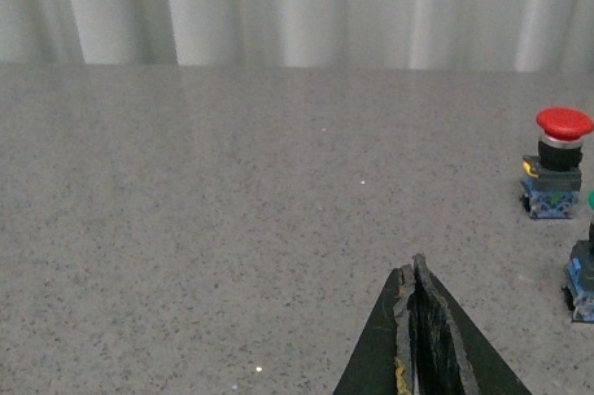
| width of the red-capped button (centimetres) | 3.6 |
